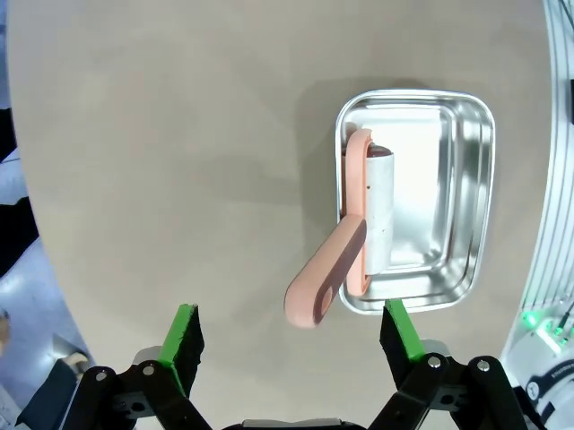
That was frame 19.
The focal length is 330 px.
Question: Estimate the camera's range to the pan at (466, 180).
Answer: 25.5 cm

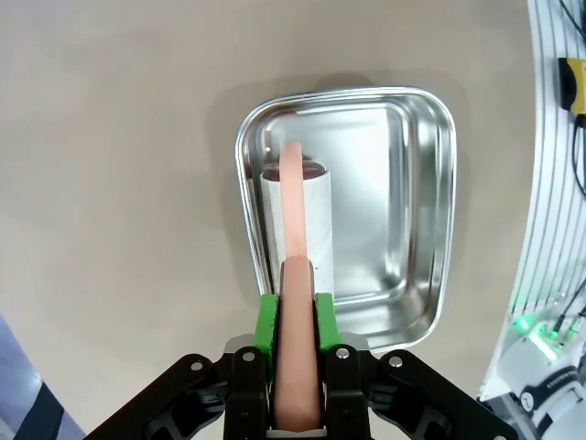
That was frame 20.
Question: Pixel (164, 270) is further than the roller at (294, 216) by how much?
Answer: 9.9 cm

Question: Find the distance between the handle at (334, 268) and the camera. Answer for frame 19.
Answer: 16.9 cm

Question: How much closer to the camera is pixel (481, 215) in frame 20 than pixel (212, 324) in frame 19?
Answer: 9.7 cm

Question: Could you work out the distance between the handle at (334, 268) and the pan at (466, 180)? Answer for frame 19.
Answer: 17.0 cm

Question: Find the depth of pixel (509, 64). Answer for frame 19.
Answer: 23.3 cm

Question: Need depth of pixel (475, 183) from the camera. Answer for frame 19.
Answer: 24.2 cm

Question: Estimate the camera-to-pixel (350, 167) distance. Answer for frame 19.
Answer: 22.4 cm

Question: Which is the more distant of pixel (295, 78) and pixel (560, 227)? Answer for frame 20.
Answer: pixel (560, 227)

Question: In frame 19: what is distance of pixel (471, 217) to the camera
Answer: 25.3 cm

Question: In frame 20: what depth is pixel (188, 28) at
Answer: 19.4 cm

